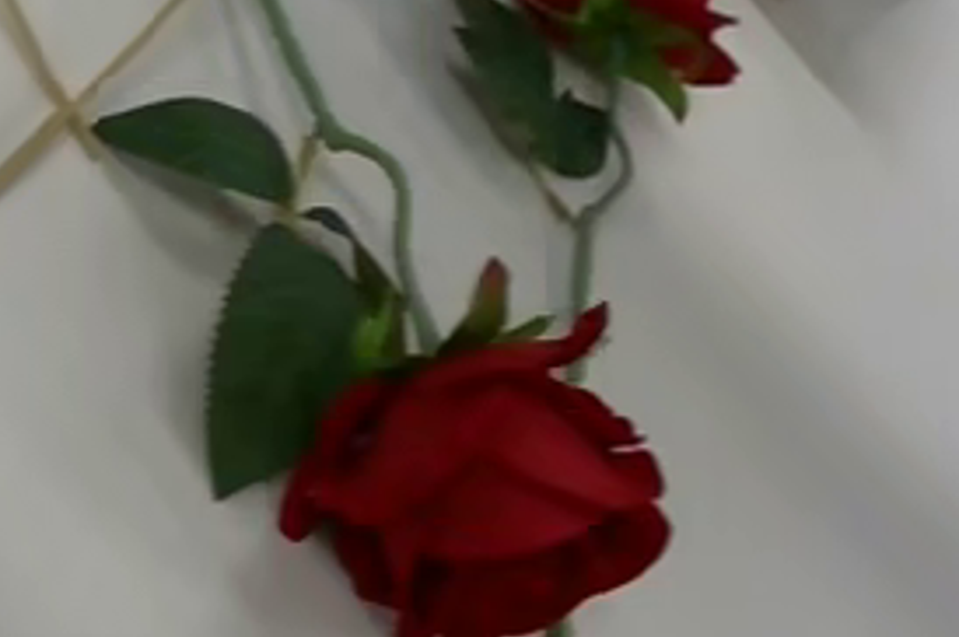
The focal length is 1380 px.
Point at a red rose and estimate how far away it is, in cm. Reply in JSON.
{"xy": [481, 495], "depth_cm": 29.3}
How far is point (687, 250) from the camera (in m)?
0.515
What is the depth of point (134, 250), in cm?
34.9
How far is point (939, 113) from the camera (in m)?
0.756
